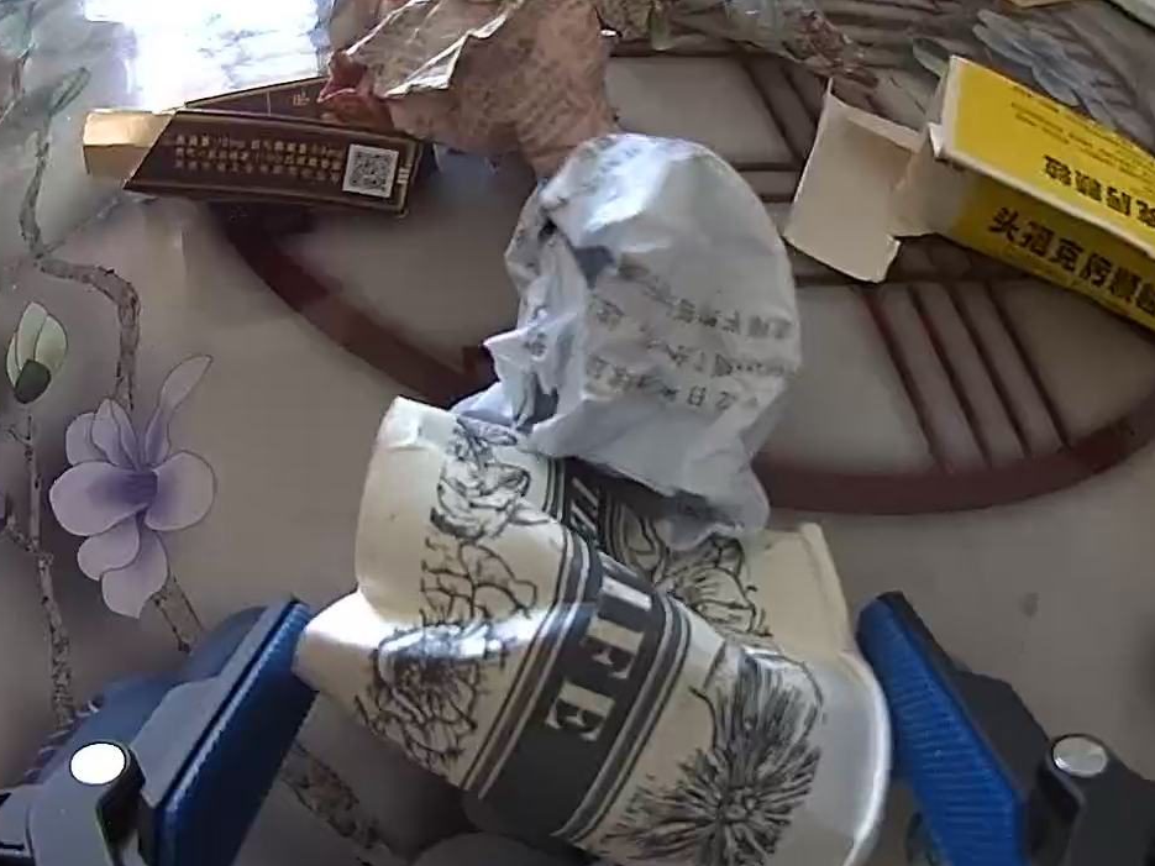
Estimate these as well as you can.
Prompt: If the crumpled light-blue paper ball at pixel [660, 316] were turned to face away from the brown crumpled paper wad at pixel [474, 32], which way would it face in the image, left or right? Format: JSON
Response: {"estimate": "right"}

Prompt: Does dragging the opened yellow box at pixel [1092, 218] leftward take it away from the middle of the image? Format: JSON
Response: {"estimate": "no"}

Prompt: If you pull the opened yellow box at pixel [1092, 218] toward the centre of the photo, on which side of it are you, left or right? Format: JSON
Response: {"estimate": "left"}

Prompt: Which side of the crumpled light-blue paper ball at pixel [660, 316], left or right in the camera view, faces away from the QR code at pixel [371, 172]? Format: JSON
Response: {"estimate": "right"}

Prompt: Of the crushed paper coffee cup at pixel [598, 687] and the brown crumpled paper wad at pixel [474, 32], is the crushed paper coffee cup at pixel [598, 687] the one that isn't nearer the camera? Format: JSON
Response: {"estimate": "no"}

